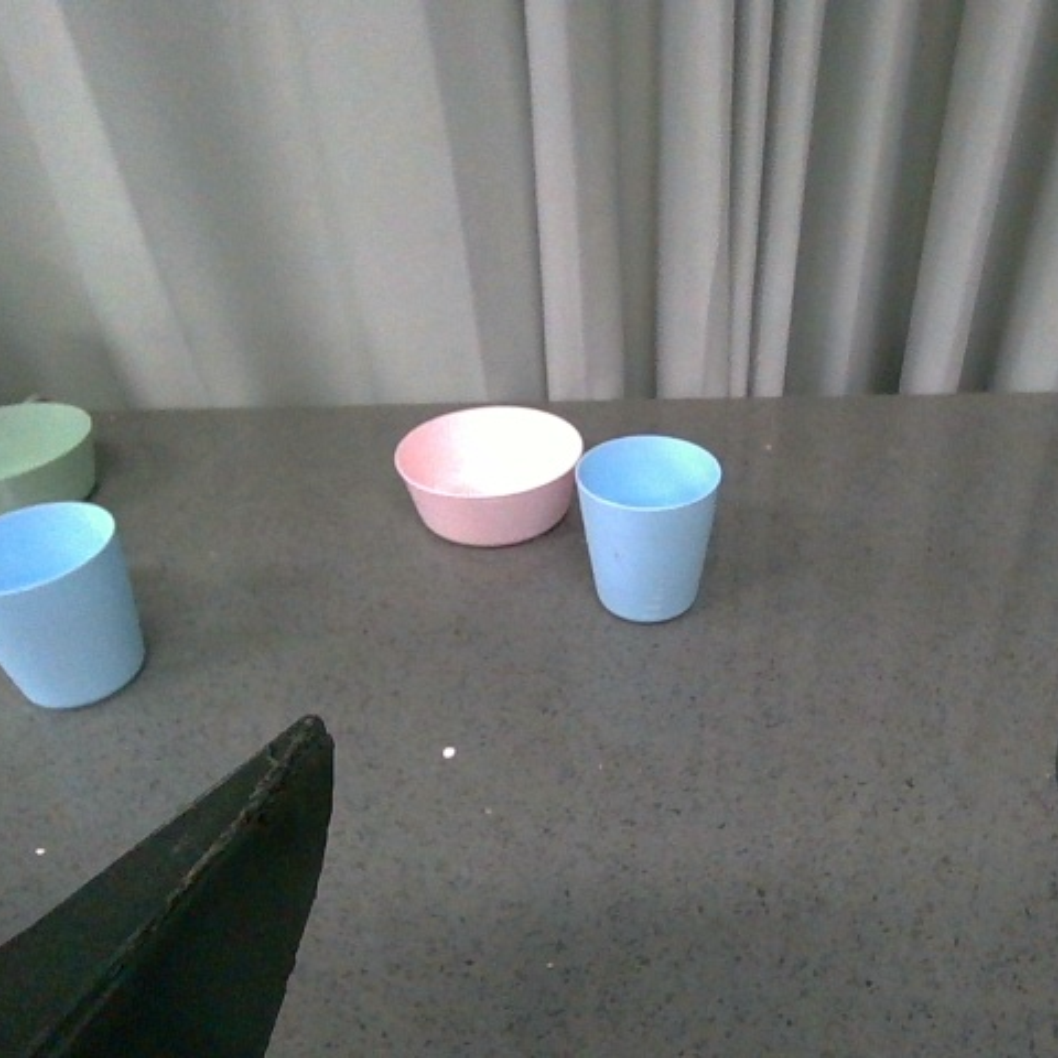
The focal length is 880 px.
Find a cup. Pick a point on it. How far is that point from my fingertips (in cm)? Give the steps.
Where the fingertips would meet: pixel (688, 736), depth ≈ 10.0 cm
Cup: pixel (42, 594), depth ≈ 38.9 cm
Forward = object depth - fingertip depth = 38.9 - 10.0 = 28.9 cm
Right of the fingertips ≈ -26.6 cm
Down from the fingertips ≈ 0.2 cm
Total distance = sqrt(forward^2 + right^2 + down^2) = sqrt(28.9^2 + (-26.6)^2 + 0.2^2) = 39.3 cm
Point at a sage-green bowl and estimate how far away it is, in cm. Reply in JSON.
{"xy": [5, 439], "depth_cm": 62.7}
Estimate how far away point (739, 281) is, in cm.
67.4
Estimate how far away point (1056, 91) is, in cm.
62.6
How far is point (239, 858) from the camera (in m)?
0.077
